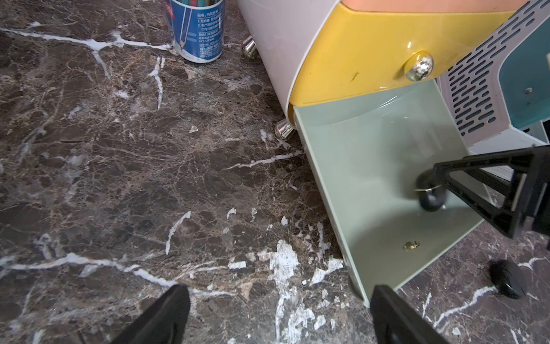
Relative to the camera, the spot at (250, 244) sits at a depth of 0.24 m.
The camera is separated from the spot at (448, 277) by 0.30 m.
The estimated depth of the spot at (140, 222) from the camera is 0.21 m.
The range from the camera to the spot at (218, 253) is 0.22 m.
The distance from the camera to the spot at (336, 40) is 0.14 m.
